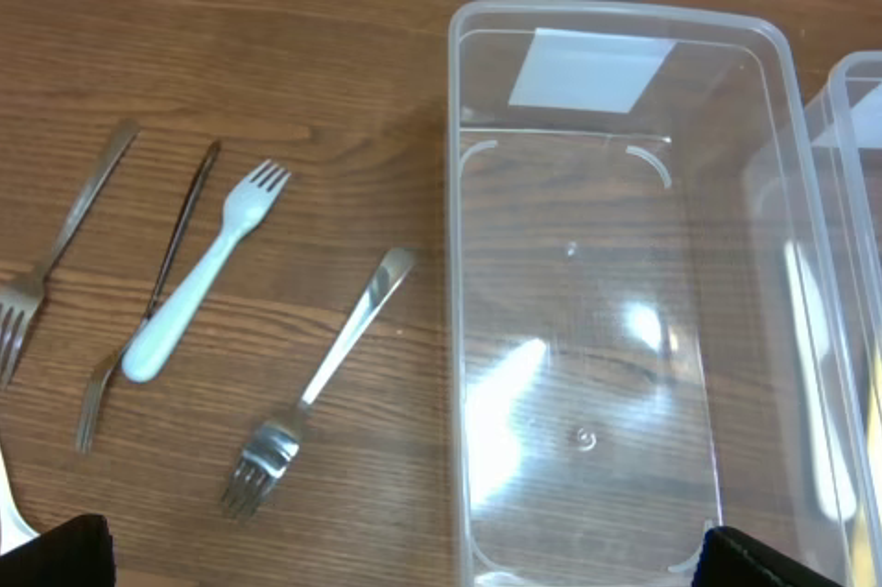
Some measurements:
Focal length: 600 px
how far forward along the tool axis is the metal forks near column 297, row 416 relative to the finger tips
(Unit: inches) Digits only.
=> 8.6
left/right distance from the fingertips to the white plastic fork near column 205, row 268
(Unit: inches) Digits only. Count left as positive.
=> 4.8
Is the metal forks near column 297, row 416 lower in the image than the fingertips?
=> no
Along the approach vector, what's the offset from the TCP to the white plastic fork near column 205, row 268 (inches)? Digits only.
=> 10.6
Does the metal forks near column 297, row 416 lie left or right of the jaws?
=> left
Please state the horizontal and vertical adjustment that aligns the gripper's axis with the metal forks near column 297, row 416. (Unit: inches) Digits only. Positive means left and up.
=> (2.5, -4.8)
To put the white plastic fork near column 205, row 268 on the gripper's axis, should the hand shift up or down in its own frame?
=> down
